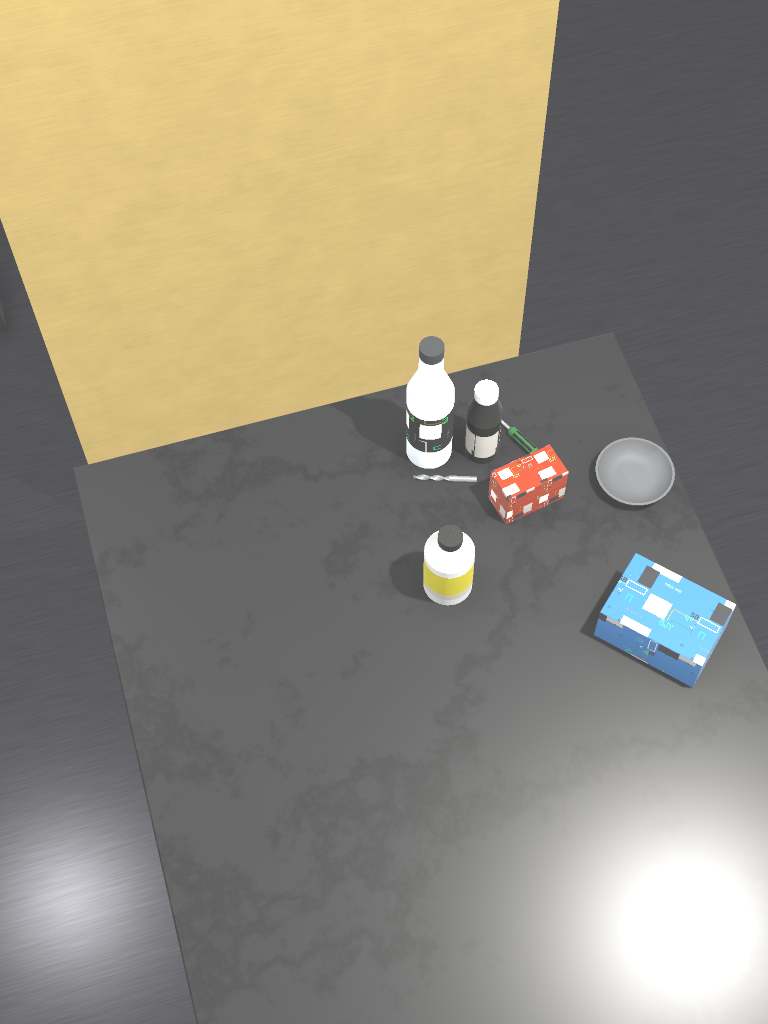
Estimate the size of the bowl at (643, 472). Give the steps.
Actual size ≈ 10.0 cm
Endpoints: (596, 472), (674, 472)
Size in pixels = 674 - 596 = 78 px
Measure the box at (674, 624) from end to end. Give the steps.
Actual size ≈ 13.6 cm
Endpoints: (612, 591), (715, 646)
Size in pixels = √((715 - 612)² + (646 - 591)²) = 117 px
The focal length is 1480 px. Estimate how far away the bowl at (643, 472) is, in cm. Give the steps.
Distance = focal length · actual size / size in pixels = 1480 · 10.0 / 78 = 189.7 cm
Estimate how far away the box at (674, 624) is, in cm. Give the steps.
Distance = focal length · actual size / size in pixels = 1480 · 13.6 / 117 = 172.0 cm
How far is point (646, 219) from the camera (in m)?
3.098
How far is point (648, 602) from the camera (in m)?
1.768
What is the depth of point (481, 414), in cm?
184.9
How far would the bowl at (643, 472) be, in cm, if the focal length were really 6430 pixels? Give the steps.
Distance = focal length · actual size / size in pixels = 6430 · 10.0 / 78 = 824.4 cm
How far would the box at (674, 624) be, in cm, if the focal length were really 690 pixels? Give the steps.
Distance = focal length · actual size / size in pixels = 690 · 13.6 / 117 = 80.2 cm
